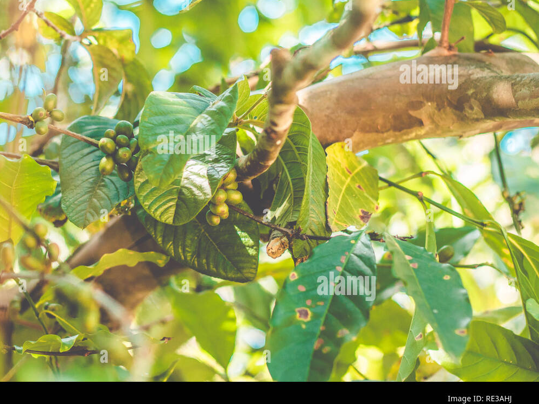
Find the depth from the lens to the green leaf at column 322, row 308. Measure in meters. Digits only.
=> 0.478
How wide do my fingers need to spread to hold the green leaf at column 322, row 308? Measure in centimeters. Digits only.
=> 7.0
